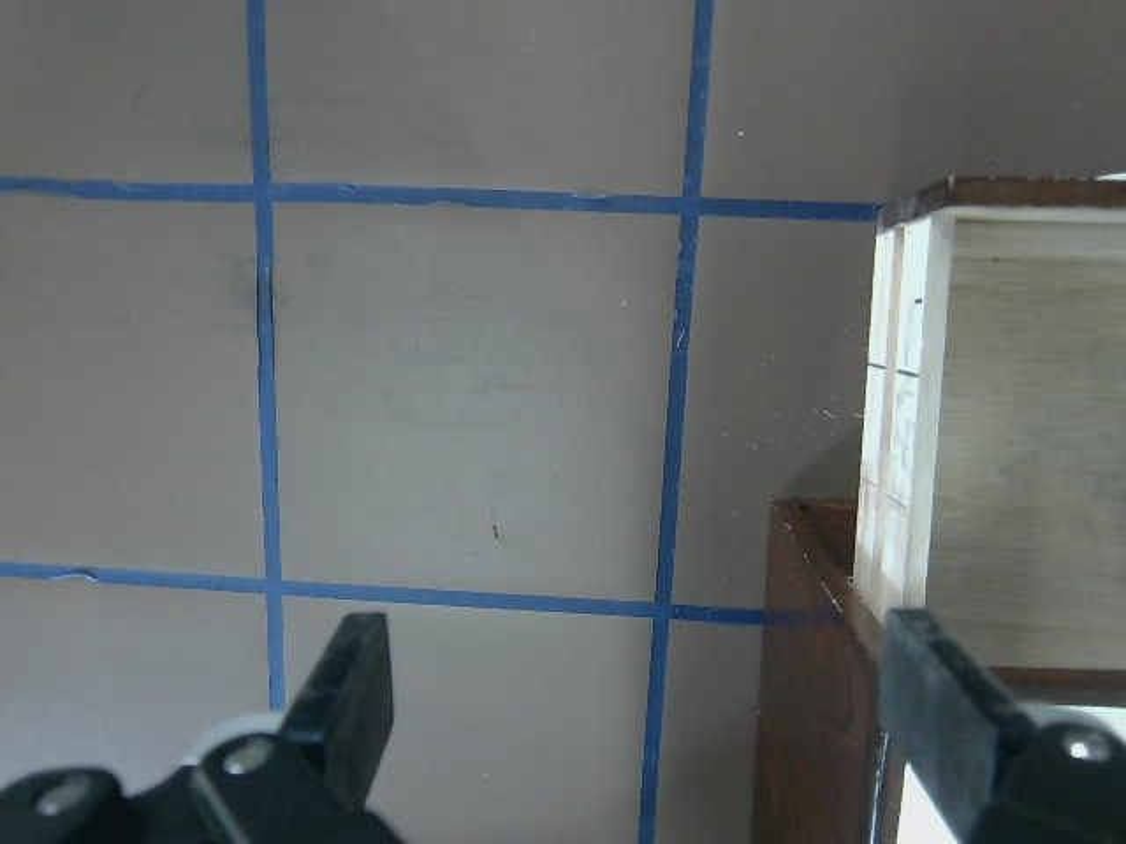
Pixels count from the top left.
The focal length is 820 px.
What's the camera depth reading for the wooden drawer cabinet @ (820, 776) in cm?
Roughly 35.4cm.

